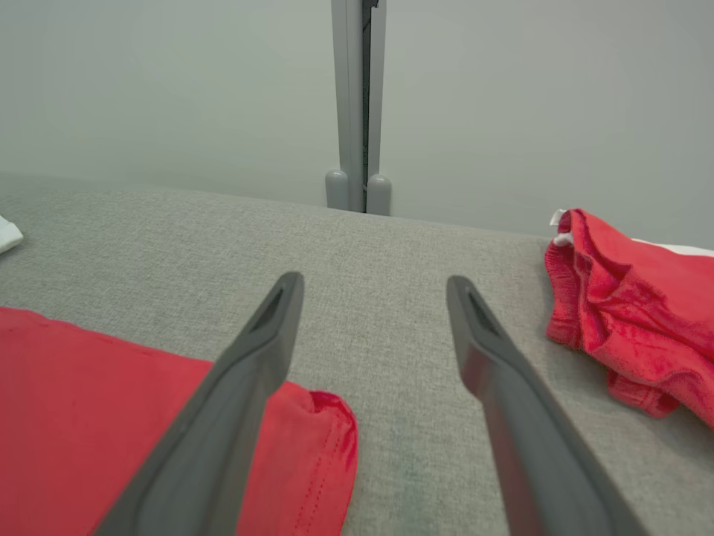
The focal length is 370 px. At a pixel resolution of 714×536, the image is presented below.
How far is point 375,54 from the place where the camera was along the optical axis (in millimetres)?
465

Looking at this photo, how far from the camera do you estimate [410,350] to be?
0.677 feet

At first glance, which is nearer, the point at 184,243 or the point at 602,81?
the point at 184,243

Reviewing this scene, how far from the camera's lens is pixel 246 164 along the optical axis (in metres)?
0.630

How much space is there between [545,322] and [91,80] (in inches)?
29.17

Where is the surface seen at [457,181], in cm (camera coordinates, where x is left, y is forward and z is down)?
(-15.6, 56.0, -13.7)

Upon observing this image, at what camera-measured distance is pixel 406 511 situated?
0.490 ft

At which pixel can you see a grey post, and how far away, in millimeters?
(356, 104), 522 millimeters

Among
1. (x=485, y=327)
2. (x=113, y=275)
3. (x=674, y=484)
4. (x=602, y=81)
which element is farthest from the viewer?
(x=602, y=81)

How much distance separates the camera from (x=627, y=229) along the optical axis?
1.765 feet

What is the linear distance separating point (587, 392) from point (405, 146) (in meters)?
0.439

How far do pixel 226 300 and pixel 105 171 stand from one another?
2.179ft

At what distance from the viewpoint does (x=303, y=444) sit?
15.5 cm

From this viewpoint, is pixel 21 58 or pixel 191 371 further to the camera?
pixel 21 58

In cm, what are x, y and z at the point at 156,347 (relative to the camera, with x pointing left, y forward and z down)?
(11.1, 20.7, 4.4)

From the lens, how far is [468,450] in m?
0.167

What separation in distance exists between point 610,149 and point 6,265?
64.7cm

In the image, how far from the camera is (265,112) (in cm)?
55.6
